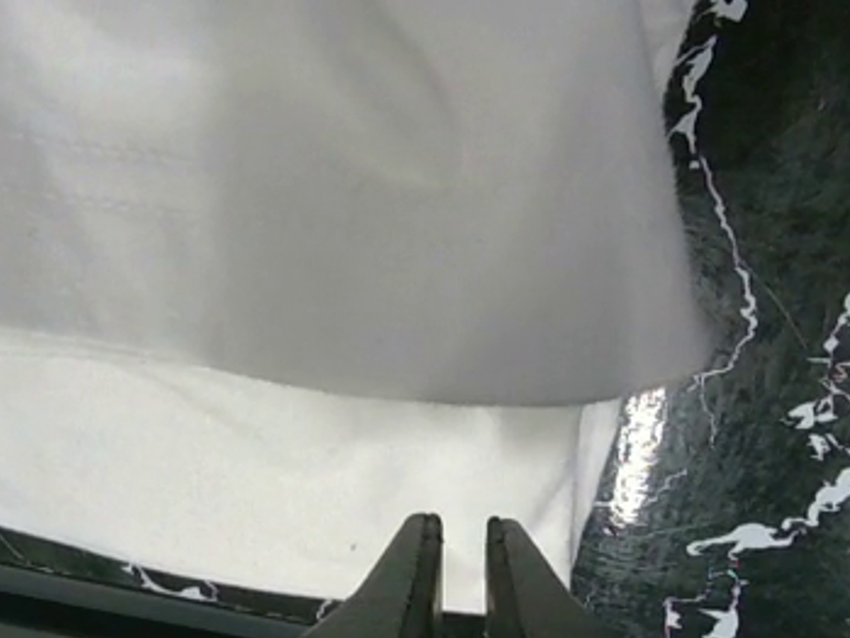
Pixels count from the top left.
Along the approach direction, how far must the gripper still advance to reach the white cloth seen at (174, 88)? (in centimeters)

approx. 0.6 cm

Could you tell me how far to the left or right the white cloth seen at (174, 88) is from the fingers? (in centimeters)

left by 2.9 cm

